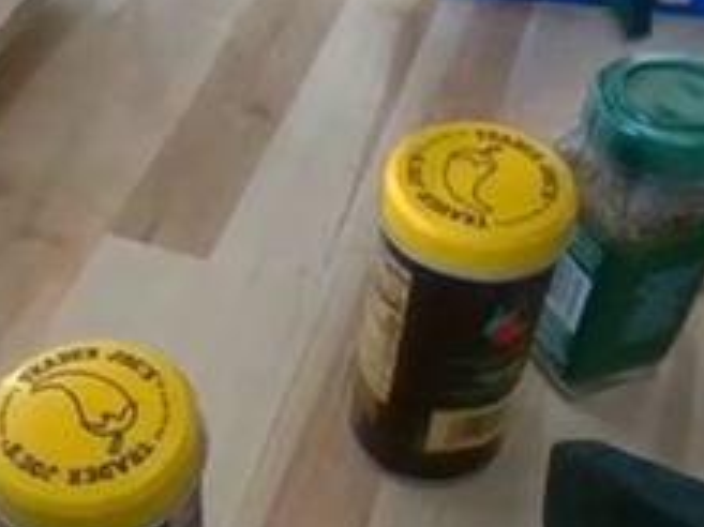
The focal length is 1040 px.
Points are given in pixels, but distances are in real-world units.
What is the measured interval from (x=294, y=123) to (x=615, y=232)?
7.41 inches

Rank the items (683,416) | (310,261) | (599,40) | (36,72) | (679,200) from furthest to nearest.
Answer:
(599,40)
(36,72)
(310,261)
(683,416)
(679,200)

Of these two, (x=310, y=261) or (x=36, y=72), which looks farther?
(x=36, y=72)

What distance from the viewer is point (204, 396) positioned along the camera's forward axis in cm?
35.9

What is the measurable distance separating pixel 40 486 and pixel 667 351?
9.64 inches

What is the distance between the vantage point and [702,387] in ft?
1.27

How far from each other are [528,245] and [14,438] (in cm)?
13.6

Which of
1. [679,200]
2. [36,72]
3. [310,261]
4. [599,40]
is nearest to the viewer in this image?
[679,200]

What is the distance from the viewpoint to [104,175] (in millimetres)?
440

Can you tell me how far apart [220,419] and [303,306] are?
62mm

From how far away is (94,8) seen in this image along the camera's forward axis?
0.54 meters

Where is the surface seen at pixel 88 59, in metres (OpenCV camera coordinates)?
(-0.129, -0.101, 0.502)

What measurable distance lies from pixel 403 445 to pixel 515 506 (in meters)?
0.04

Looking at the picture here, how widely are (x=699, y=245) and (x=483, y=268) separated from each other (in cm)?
9.2

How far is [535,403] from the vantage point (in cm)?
37.4

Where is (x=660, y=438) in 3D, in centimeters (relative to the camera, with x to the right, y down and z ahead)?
(9.8, 5.8, 36.9)

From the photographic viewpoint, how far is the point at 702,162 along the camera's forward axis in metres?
0.31

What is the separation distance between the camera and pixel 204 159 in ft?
1.49

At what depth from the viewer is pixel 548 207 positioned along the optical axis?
279 mm

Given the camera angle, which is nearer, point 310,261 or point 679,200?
point 679,200

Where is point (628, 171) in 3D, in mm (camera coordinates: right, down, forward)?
(75, -25, 317)

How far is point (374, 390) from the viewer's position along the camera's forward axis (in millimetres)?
326

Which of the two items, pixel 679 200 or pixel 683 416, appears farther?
pixel 683 416
